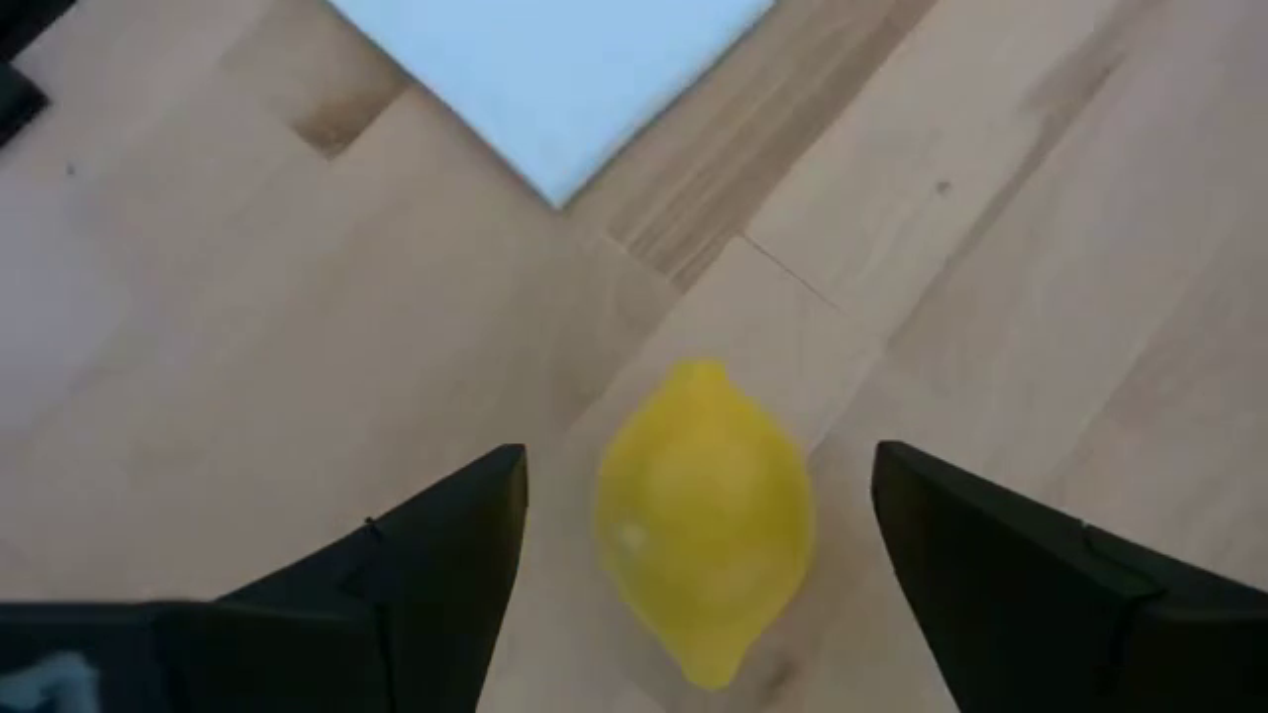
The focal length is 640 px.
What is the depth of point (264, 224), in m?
0.164
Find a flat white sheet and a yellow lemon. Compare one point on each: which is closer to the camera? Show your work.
Flat white sheet: pixel (557, 82), depth ≈ 16.5 cm
Yellow lemon: pixel (704, 519), depth ≈ 11.1 cm
Compare the depths: 11.1 < 16.5
Answer: yellow lemon
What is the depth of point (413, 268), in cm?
16.1
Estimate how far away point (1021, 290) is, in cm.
15.7
